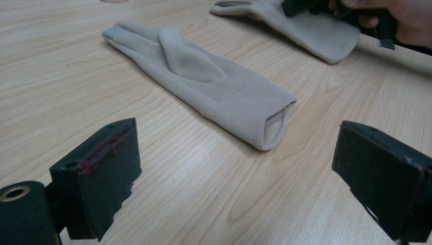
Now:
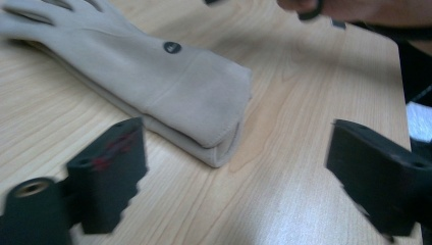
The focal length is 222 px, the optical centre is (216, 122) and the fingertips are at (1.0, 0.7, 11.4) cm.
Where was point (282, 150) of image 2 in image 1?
[324, 150]
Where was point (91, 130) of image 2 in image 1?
[157, 115]
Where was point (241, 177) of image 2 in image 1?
[285, 166]
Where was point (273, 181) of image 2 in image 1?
[315, 173]
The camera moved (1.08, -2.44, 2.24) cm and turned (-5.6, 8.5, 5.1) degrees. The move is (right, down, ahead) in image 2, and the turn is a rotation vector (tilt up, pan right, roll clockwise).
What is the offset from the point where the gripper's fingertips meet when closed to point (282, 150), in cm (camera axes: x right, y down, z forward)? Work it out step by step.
Same point in image 1: (324, 150)
Lens distortion: small
Corrected for the turn = (324, 150) rotated by (5.6, -8.5, -5.1) degrees = (286, 119)
Parallax in y = 119 − 150 = -31 px
Pixels from centre = 119 − 122 = -3 px
Depth = (focal length × move down − pixels from centre × move ahead) ÷ parallax = (222 × (-2.44) − (-3) × 2.24) ÷ (-31) = (-541.68 − (-6.72)) ÷ (-31) = -534.96 ÷ (-31) = 17.3 cm
Right of the camera = (x − centre x) × depth ÷ focal length = (282 − 216) × 17.3 ÷ 222 = 5.1 cm
Down from the camera = (y − centre y) × depth ÷ focal length = (150 − 122) × 17.3 ÷ 222 = 2.2 cm
From the fingertips = (right, down, depth) − fingertips = (5.1, 2.2, 17.3) − (1.0, 0.7, 11.4) = (4.1, 1.5, 5.9) cm
Would closing now pinch that exact spot? no
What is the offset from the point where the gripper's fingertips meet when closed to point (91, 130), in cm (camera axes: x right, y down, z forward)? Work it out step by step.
Same point in image 1: (157, 115)
Lens distortion: small
Corrected for the turn = (157, 115) rotated by (5.6, -8.5, -5.1) degrees = (118, 99)
Parallax in y = 99 − 130 = -31 px
Pixels from centre = 99 − 122 = -23 px
Depth = (focal length × move down − pixels from centre × move ahead) ÷ parallax = (222 × (-2.44) − (-23) × 2.24) ÷ (-31) = (-541.68 − (-51.52)) ÷ (-31) = -490.16 ÷ (-31) = 15.8 cm
Right of the camera = (x − centre x) × depth ÷ focal length = (91 − 216) × 15.8 ÷ 222 = -8.9 cm
Down from the camera = (y − centre y) × depth ÷ focal length = (130 − 122) × 15.8 ÷ 222 = 0.6 cm
From the fingertips = (right, down, depth) − fingertips = (-8.9, 0.6, 15.8) − (1.0, 0.7, 11.4) = (-9.9, -0.1, 4.4) cm
Would closing now pinch that exact spot? no
